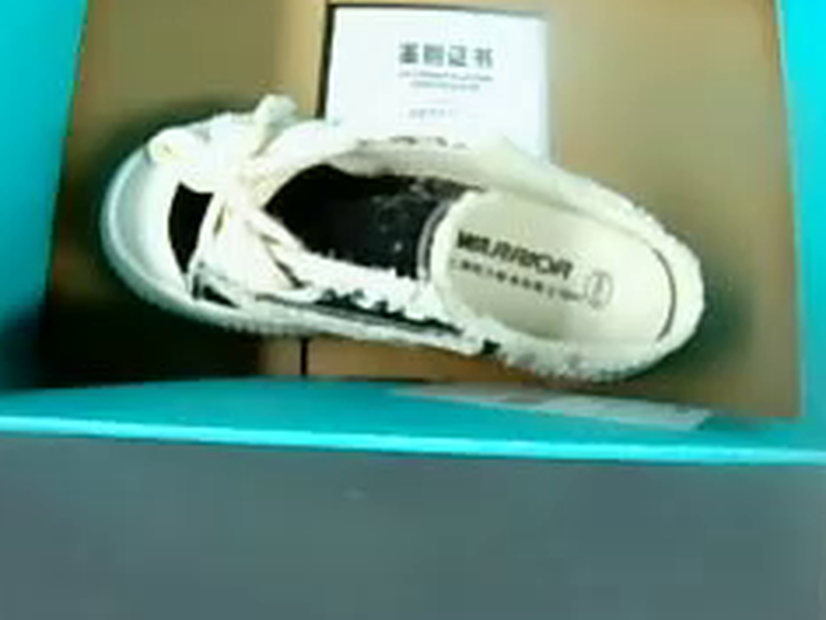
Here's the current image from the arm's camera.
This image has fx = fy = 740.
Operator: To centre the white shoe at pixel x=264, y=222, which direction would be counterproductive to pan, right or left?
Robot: right
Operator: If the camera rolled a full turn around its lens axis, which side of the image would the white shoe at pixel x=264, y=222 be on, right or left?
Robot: left
